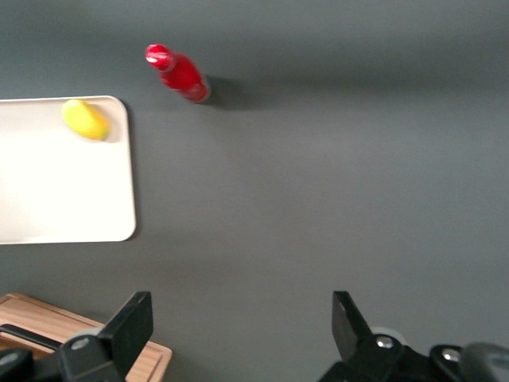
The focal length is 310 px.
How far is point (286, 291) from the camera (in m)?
0.591
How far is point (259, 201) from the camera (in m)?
0.571
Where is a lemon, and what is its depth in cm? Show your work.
Pixel: (83, 118)
Edge pixels: (75, 132), (94, 108)
Size in pixels = √((94 - 75)² + (132 - 108)²) = 31 px
True size ≈ 5.1 cm
Depth = focal length × true size / size in pixels = 310 × 5.1 / 31 = 51.0 cm
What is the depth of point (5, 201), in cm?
57.5
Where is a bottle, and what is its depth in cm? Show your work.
Pixel: (177, 71)
Edge pixels: (167, 86), (188, 58)
Size in pixels = √((188 - 167)² + (86 - 58)²) = 35 px
True size ≈ 5.0 cm
Depth = focal length × true size / size in pixels = 310 × 5.0 / 35 = 44.3 cm
